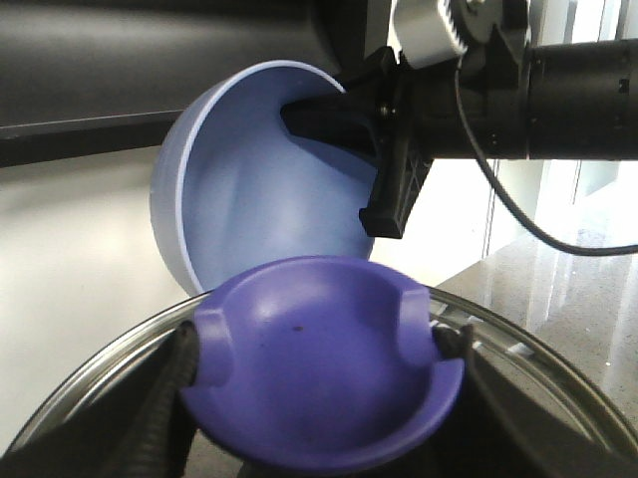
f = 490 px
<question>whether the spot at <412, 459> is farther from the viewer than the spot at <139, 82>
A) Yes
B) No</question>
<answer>B)</answer>
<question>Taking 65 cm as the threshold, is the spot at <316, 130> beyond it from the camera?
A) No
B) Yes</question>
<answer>A)</answer>
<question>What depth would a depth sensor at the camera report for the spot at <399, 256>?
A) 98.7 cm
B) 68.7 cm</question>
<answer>B)</answer>
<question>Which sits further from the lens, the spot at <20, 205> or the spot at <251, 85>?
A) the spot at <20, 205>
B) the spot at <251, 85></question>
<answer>A)</answer>
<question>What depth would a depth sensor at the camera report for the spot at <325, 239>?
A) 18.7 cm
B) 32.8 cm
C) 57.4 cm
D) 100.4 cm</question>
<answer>B)</answer>
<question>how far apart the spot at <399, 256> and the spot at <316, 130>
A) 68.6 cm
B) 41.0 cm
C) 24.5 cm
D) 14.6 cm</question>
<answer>B)</answer>
